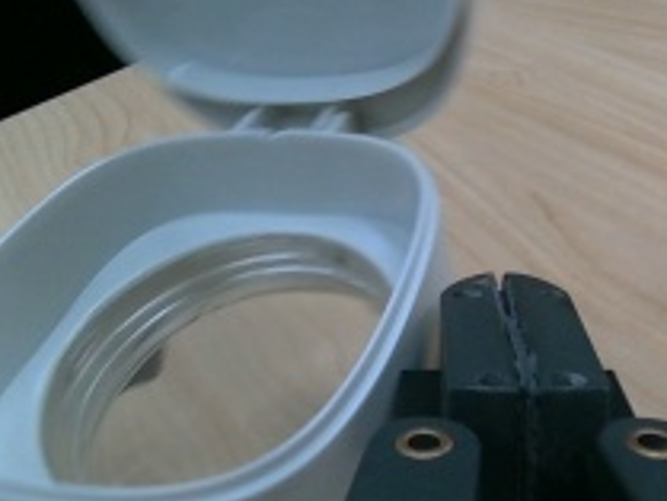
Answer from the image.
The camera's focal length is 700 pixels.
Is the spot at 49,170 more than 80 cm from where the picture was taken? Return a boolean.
false
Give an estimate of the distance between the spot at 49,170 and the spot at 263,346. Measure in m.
0.190 m
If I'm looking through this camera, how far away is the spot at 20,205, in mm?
353 mm
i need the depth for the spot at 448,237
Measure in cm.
25.6 cm
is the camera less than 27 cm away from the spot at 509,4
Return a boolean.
false
